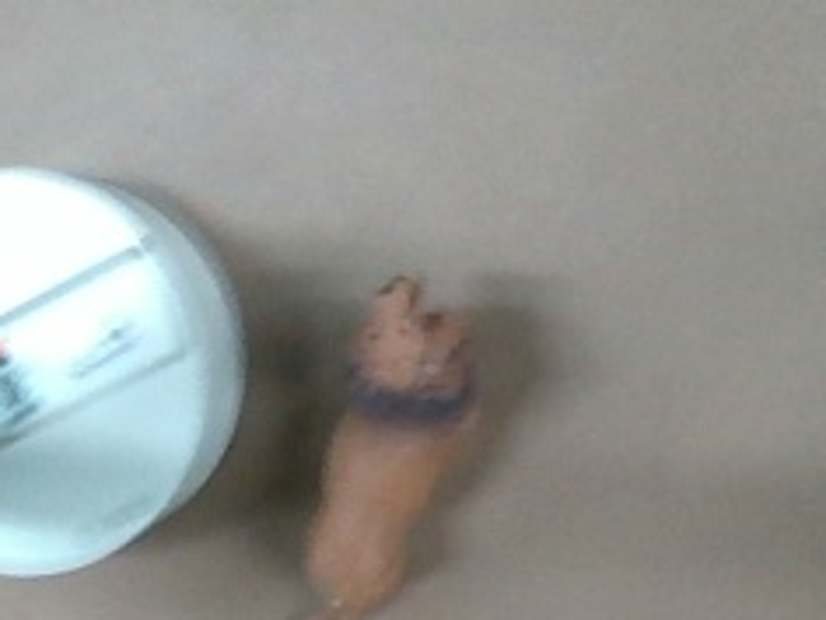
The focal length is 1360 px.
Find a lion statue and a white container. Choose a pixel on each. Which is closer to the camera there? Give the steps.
Lion statue: pixel (386, 467), depth ≈ 34.4 cm
White container: pixel (40, 369), depth ≈ 39.6 cm
Comparison: 34.4 < 39.6
Closer: lion statue
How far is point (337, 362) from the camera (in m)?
0.408
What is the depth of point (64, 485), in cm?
39.4
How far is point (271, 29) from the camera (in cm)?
39.7
